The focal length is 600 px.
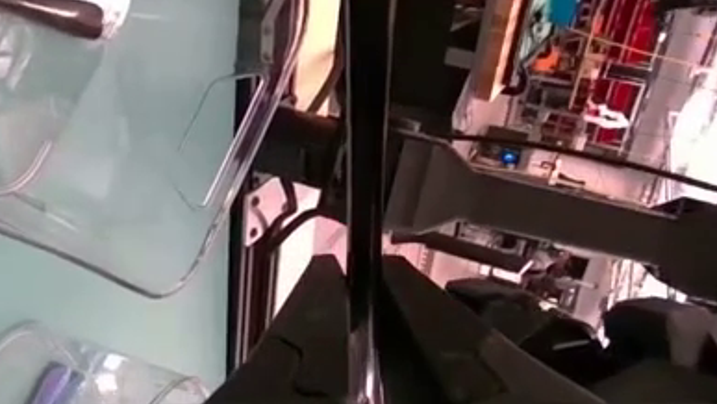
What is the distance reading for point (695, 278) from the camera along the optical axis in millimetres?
442

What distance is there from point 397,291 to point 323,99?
45.7cm

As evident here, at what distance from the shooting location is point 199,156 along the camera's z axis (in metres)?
0.427

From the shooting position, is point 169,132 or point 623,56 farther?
point 623,56

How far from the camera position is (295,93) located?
1.617 ft

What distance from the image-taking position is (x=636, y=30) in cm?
339.2

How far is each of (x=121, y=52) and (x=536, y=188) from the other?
28.5 centimetres

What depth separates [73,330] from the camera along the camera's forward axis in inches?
13.96

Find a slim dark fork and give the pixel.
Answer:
[351,82]

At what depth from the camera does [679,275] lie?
1.451ft

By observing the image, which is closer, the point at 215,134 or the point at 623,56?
the point at 215,134

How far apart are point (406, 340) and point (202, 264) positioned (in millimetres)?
423

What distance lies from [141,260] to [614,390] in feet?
1.012

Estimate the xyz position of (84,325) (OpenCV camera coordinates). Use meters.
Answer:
(-0.172, 0.077, 0.362)

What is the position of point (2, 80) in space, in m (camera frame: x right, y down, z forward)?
(-0.164, -0.056, 0.260)

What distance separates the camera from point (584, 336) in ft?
0.707

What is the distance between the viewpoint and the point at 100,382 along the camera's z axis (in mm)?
395
